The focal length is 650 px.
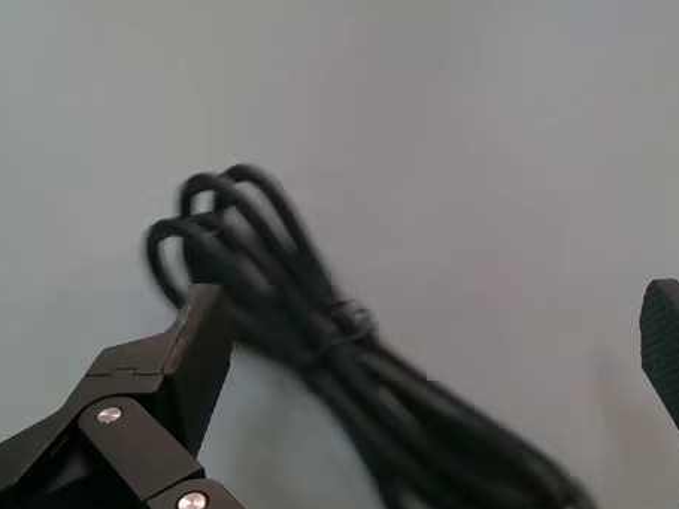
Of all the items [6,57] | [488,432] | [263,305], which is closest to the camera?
[488,432]

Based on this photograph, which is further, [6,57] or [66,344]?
[6,57]

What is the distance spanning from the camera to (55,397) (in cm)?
24.1

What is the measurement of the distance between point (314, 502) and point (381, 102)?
168 mm

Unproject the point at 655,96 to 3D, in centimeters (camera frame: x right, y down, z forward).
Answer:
(12.8, -6.4, 25.3)

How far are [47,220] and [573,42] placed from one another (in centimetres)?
24.1

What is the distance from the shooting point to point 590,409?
7.67 inches

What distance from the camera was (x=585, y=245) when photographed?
0.23 metres

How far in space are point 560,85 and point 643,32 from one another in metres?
0.05

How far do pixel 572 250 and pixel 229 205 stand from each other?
0.396 feet

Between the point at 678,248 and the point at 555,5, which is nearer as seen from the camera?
the point at 678,248

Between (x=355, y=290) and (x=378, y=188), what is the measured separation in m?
0.05

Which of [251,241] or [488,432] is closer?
[488,432]

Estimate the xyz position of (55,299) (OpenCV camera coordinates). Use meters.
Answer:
(-0.111, 0.018, 0.264)

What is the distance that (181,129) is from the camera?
30.1 centimetres

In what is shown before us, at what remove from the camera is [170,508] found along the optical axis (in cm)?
9.2

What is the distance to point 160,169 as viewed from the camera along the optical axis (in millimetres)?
290

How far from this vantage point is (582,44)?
0.28 m

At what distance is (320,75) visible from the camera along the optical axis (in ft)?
0.99

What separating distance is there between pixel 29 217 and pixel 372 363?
18.5cm

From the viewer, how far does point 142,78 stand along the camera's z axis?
327 mm

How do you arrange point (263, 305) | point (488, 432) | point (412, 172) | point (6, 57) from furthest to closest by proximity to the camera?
1. point (6, 57)
2. point (412, 172)
3. point (263, 305)
4. point (488, 432)

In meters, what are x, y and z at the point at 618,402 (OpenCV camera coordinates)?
(0.087, 0.046, 0.194)
